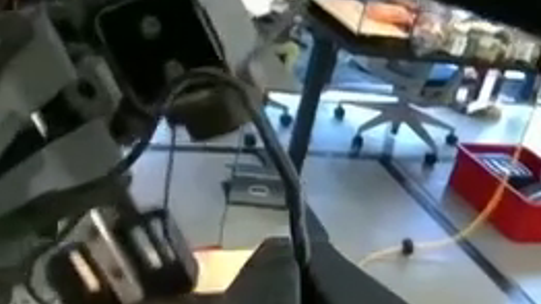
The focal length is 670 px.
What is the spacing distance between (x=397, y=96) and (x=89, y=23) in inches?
135.99

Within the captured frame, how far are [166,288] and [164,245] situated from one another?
0.017m

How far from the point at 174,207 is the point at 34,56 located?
2.341 metres

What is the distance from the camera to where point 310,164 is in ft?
10.372

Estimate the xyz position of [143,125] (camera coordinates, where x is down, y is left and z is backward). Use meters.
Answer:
(-0.010, 0.047, -0.244)

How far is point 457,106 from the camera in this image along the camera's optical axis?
4008 mm

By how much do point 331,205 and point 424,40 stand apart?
0.844 metres

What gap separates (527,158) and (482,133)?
559mm

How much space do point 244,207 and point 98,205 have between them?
2.446m

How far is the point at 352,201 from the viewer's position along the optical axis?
290.0 cm

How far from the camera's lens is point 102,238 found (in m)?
0.252

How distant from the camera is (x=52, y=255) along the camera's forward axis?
248mm

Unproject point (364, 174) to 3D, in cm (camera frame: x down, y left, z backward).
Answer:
(10.7, -43.6, -316.4)

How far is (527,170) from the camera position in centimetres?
311.4

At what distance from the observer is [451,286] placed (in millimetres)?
2458

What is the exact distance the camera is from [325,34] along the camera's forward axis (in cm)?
241.5

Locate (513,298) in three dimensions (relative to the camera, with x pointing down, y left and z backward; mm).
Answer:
(535, -880, -2472)

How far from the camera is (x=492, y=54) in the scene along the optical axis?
2382 mm
